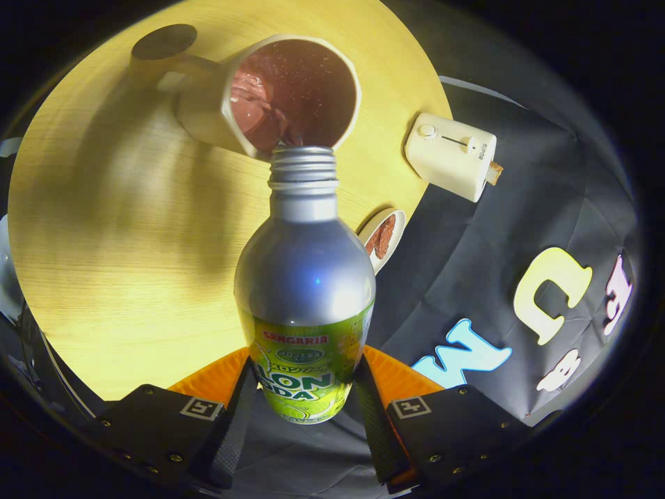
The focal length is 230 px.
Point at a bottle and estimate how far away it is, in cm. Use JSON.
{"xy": [305, 275], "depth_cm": 7.9}
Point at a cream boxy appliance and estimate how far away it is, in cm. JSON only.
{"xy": [450, 148], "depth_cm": 29.1}
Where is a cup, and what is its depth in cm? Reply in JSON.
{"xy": [274, 96], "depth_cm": 15.2}
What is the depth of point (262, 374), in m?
0.109
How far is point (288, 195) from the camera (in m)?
0.082
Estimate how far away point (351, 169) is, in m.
0.313
